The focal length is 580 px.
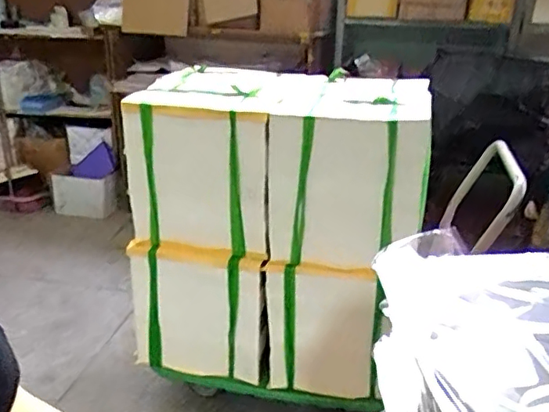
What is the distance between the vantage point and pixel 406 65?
2.800m

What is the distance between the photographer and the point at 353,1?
2.545 m

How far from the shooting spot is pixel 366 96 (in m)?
1.544

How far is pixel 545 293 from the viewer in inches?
18.00

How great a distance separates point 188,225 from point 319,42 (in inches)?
56.67

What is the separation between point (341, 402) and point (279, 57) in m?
1.667

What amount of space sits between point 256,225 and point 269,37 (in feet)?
4.714

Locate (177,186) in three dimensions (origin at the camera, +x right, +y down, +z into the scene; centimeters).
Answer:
(-26.0, -5.1, 155.1)

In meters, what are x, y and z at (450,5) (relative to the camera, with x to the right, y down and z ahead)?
(0.760, -0.863, 2.520)

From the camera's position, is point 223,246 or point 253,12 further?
point 253,12

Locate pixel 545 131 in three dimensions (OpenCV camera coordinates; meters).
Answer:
(1.115, -0.304, 2.381)

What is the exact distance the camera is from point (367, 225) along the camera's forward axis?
1.413 meters

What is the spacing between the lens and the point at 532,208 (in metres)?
2.692

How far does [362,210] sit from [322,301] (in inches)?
10.39

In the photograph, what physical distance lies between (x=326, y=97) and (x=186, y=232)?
0.513 m

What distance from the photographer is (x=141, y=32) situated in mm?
2808

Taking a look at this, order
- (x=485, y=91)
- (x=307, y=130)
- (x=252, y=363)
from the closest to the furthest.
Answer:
1. (x=307, y=130)
2. (x=252, y=363)
3. (x=485, y=91)

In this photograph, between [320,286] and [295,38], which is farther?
[295,38]

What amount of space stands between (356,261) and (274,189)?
274 millimetres

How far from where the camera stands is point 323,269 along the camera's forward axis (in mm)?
1482

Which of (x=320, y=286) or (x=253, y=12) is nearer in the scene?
(x=320, y=286)

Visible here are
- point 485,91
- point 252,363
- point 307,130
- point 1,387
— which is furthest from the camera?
point 485,91

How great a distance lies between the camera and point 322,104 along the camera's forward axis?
4.956 ft
